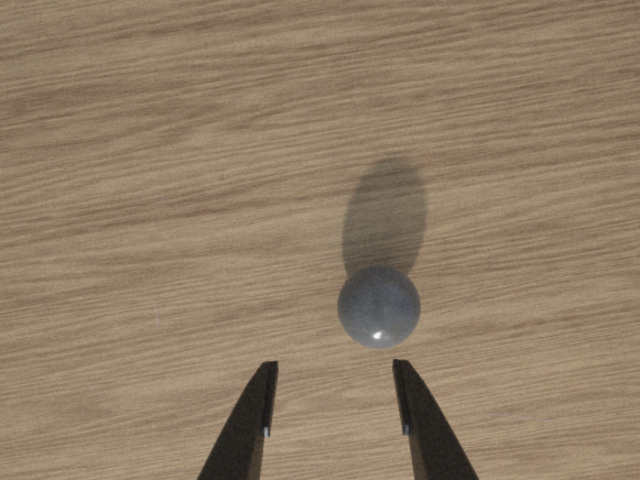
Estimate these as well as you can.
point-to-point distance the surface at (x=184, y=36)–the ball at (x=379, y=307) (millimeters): 153
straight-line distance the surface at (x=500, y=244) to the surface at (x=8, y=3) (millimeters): 261
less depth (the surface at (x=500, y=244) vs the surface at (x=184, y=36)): surface at (x=184, y=36)
